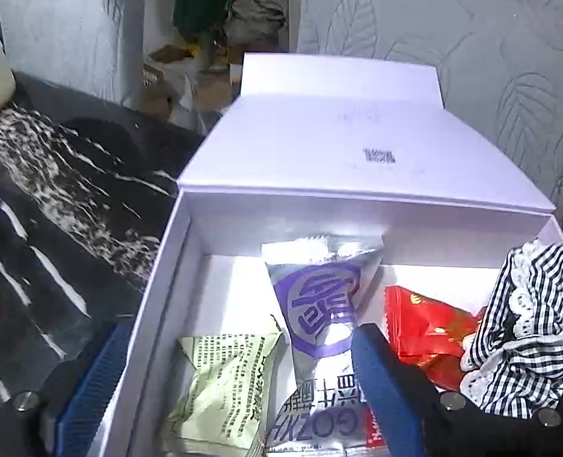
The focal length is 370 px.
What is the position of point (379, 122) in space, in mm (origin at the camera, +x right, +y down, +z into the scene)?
(80, -84, 280)

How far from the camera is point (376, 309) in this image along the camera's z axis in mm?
197

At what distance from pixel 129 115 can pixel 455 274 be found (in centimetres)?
32.6

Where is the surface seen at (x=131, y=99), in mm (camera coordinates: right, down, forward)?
(-170, -151, 383)

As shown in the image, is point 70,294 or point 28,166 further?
point 28,166

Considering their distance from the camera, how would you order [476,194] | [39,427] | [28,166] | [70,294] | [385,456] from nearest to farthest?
[39,427], [385,456], [476,194], [70,294], [28,166]

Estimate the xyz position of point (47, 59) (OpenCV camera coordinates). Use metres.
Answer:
(-0.352, -0.264, 0.441)

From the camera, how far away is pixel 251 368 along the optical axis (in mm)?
157

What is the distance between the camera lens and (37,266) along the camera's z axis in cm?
21.8

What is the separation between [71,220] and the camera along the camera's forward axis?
0.806 feet

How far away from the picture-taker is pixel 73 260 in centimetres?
22.3

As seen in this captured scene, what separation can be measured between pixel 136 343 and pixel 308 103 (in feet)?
0.860

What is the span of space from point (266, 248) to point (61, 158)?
0.229 metres

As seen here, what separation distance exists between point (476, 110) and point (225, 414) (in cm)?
40.0

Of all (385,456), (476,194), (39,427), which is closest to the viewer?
(39,427)

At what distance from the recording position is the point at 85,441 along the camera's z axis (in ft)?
0.226

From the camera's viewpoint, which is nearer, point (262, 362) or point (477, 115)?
point (262, 362)

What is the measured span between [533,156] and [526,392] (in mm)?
352

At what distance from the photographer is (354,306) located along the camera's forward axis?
161 millimetres

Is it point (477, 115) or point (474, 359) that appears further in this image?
point (477, 115)

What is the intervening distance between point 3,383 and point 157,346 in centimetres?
11.7

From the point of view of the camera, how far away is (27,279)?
21.0 cm

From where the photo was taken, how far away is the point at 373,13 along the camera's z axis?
14.93 inches
